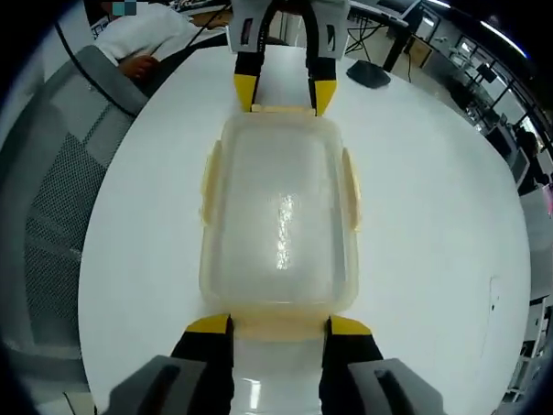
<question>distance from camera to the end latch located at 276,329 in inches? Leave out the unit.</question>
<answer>4.1</answer>
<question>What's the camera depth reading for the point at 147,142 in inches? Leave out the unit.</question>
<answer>7.2</answer>
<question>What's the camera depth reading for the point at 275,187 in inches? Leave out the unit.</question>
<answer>6.4</answer>
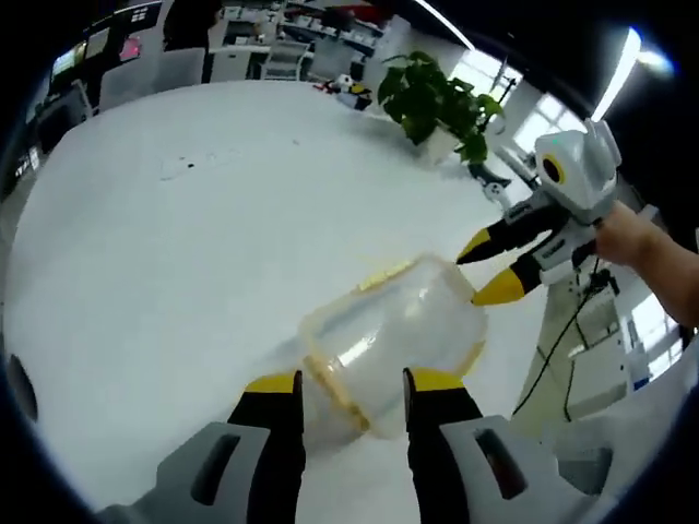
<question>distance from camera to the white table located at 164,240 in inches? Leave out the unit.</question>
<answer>7.9</answer>
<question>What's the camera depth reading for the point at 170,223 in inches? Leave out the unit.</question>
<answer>8.5</answer>
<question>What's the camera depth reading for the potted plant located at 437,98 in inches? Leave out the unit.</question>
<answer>16.4</answer>
